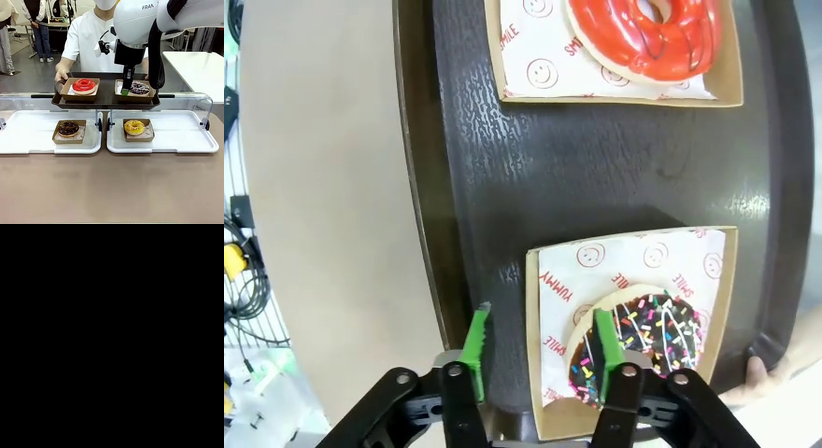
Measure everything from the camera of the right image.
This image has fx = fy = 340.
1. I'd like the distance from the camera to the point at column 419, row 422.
Approximately 9.2 cm.
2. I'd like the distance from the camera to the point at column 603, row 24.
Approximately 14.4 cm.
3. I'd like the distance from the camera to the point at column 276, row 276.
Approximately 37.3 cm.
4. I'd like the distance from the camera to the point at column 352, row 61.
Approximately 33.1 cm.
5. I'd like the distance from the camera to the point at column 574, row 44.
Approximately 16.8 cm.
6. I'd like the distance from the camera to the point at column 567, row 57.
Approximately 17.0 cm.
